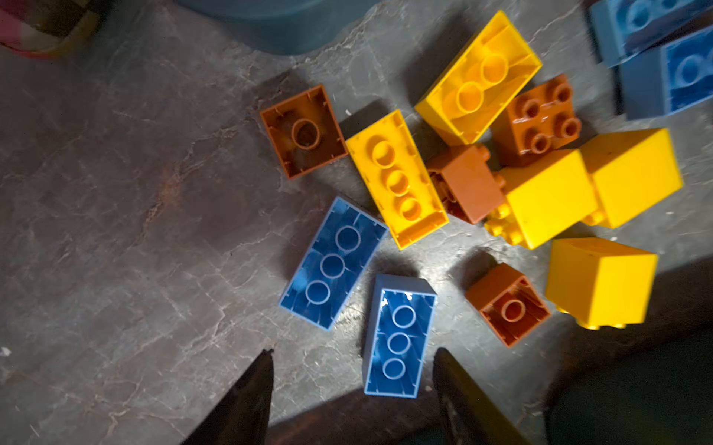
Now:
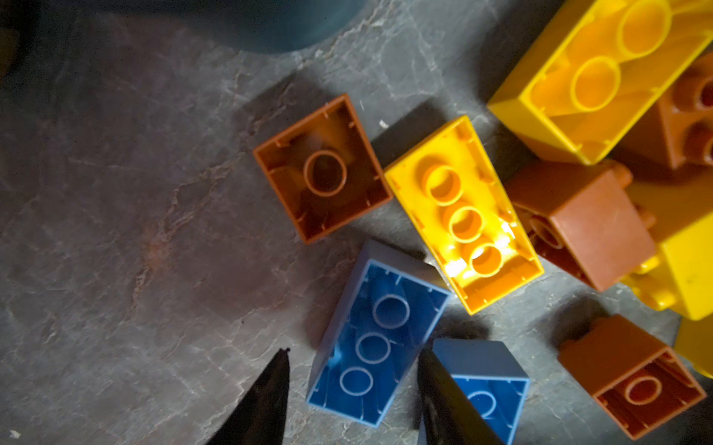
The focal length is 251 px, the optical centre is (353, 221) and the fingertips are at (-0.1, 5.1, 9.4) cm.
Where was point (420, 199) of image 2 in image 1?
[369, 164]
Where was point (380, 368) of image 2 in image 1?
[336, 284]
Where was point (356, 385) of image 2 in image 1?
[317, 296]
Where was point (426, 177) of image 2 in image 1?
[373, 148]
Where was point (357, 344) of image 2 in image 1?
[321, 262]
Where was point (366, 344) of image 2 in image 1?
[327, 264]
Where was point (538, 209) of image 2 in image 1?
[435, 168]
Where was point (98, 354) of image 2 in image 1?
[103, 275]
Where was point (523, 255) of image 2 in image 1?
[436, 211]
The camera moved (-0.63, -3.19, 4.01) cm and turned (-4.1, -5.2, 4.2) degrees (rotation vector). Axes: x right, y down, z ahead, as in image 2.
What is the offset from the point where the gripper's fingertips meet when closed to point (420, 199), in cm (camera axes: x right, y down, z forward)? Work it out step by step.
Same point in image 1: (369, 164)
Lens distortion: small
Corrected for the turn = (369, 164) rotated by (4.1, 5.2, -4.2) degrees = (388, 142)
Disparity in y = 142 - 199 = -57 px
Pixels from centre = 142 - 221 = -79 px
Depth = (focal length · move down - pixels from centre · move ahead) / disparity = (251 · (-3.19) - (-79) · 4.01) / (-57) = (-800.69 - (-316.79)) / (-57) = -483.9 / (-57) = 8.5 cm
Right of the camera = (x - centre x) · depth / focal length = (420 - 353) · 8.5 / 251 = 2.3 cm
Down from the camera = (y - centre y) · depth / focal length = (199 - 221) · 8.5 / 251 = -0.7 cm
Offset = (right, down, depth) - fingertips = (2.3, -0.7, 8.5) - (-0.1, 5.1, 9.4) = (2.4, -5.8, -0.9) cm
Between the fingers? no
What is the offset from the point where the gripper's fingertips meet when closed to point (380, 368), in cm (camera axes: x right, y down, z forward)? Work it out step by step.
Same point in image 1: (336, 284)
Lens distortion: small
Corrected for the turn = (336, 284) rotated by (4.1, 5.2, -4.2) degrees = (363, 265)
Disparity in y = 265 - 368 = -103 px
Pixels from centre = 265 - 221 = 44 px
Depth = (focal length · move down - pixels from centre · move ahead) / disparity = (251 · (-3.19) - 44 · 4.01) / (-103) = (-800.69 - 176.44) / (-103) = -977.13 / (-103) = 9.5 cm
Right of the camera ≈ 1.0 cm
Down from the camera ≈ 5.2 cm
Offset = (right, down, depth) - fingertips = (1.0, 5.2, 9.5) - (-0.1, 5.1, 9.4) = (1.1, 0.1, 0.1) cm
Between the fingers? yes
